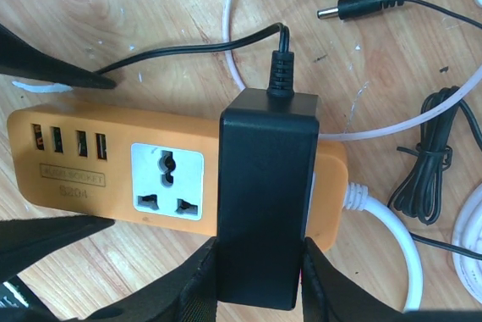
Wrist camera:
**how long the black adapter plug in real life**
around 2.9 in

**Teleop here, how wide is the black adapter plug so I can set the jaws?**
around 1.2 in

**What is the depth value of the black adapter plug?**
around 4.5 in

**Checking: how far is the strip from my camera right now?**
around 6.8 in

